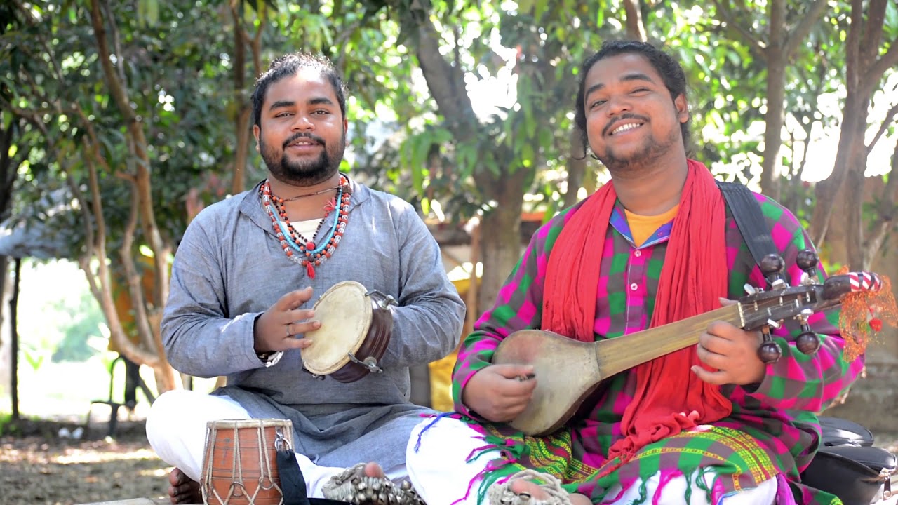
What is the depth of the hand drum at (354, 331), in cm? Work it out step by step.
Edges: (360, 283), (337, 380)
Physical size ≈ 31.2 cm
Size in pixels = √((360 − 337)² + (380 − 283)²) = 100 px
Focal length ≈ 990 px
Depth = focal length × physical size / size in pixels = 990 × 31.2 / 100 = 308.9 cm
